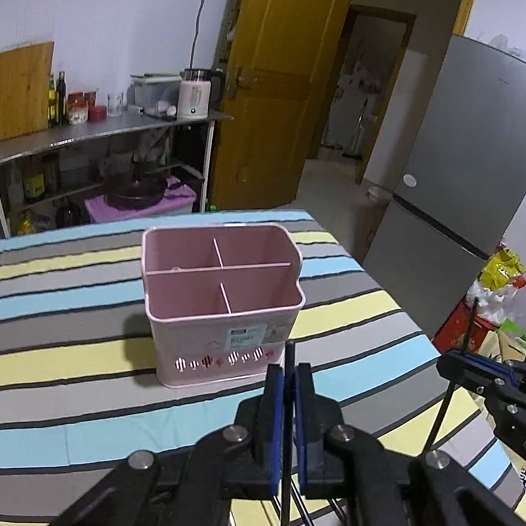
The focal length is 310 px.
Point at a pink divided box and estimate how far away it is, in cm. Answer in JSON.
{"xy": [223, 294], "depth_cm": 28.8}
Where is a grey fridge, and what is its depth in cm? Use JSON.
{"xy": [485, 134], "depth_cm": 82.4}
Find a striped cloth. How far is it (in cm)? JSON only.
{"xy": [41, 388], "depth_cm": 24.9}
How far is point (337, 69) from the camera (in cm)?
272.7
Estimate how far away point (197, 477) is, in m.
0.06
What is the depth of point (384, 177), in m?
2.88
